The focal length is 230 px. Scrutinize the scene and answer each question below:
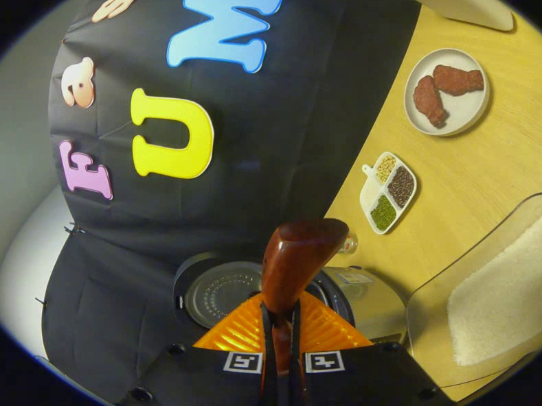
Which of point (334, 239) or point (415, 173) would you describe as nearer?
point (334, 239)

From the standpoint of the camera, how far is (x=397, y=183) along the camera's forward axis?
1.272ft

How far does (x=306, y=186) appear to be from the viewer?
0.68 metres

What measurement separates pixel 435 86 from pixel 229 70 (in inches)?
19.07

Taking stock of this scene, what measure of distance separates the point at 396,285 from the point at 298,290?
0.35 metres

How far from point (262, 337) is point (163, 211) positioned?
80.1 centimetres

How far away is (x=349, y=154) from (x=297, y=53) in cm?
35.9

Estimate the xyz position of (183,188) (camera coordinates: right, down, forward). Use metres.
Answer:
(-0.300, -0.056, 0.708)

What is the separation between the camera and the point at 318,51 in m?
0.42

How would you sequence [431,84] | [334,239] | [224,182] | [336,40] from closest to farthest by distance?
[334,239]
[431,84]
[336,40]
[224,182]

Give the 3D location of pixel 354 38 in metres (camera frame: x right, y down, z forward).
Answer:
(0.206, -0.474, 0.373)

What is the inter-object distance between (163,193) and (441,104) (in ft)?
2.76

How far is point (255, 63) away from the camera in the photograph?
45.0 centimetres

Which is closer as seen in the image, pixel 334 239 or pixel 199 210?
pixel 334 239

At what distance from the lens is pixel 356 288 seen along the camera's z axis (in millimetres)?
290

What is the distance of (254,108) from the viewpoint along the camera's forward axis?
0.54m

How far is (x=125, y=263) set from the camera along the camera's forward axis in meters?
0.92

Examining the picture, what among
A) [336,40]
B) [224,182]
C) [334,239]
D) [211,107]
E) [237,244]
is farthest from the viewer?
[237,244]

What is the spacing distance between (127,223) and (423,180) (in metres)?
1.03

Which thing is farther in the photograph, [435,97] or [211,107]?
[211,107]

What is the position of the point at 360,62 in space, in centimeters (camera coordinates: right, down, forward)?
(22.5, -40.9, 42.0)

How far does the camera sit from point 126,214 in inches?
30.80

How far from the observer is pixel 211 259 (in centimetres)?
31.9
